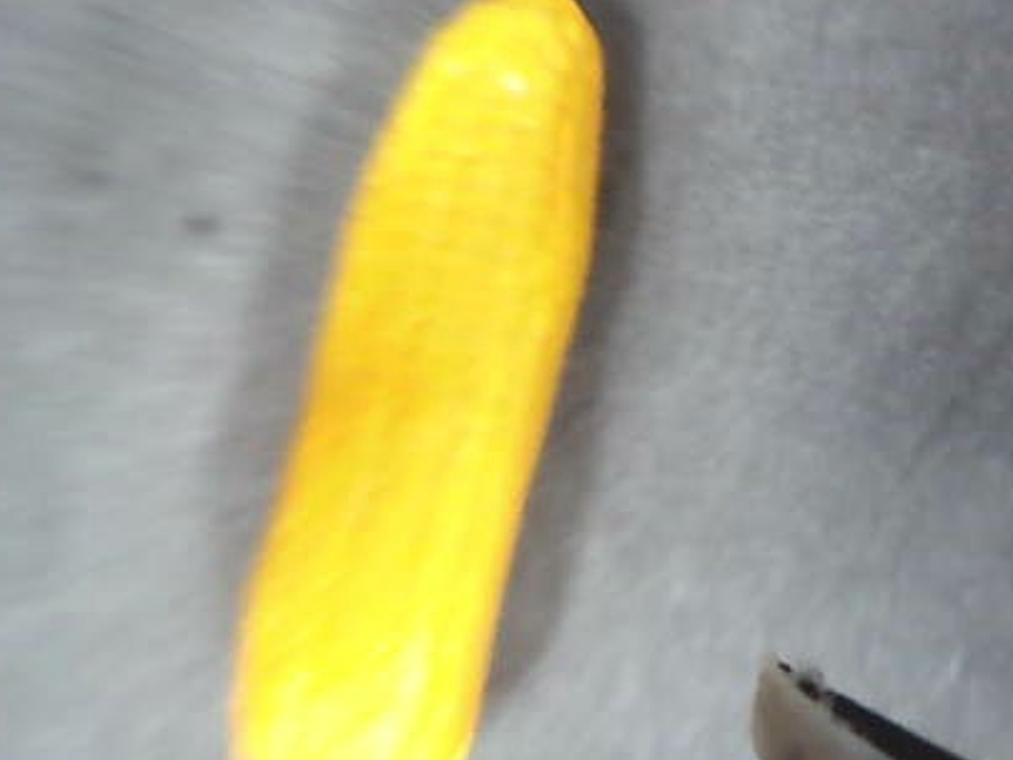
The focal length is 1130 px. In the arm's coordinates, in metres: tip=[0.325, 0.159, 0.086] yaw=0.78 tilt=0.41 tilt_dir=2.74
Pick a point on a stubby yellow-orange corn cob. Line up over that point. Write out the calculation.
Stubby yellow-orange corn cob: at (465, 244)
Going straight down, the gripper lands at: (424, 640)
Gap right in the image ~ 0.005 m
Gap up in the image ~ 0.060 m
Image right, in the arm's axes = (cos(yaw), sin(yaw)) = (cos(0.78), sin(0.78)) = (0.711, 0.703)
Image up, in the arm's axes = (-sin(yaw), cos(yaw)) = (-0.703, 0.711)
Move = gap right * image right + gap up * image up = 0.005 * (0.711, 0.703) + 0.060 * (-0.703, 0.711) = (-0.039, 0.046) m
Goal = tip + move = (0.325, 0.159) + (-0.039, 0.046) = (0.286, 0.205) m
Distance to move = sqrt((-0.039)**2 + 0.046**2) = 0.060 m
Lined up before the move (within 0.02 m)? 0.060 >= 0.02, so no
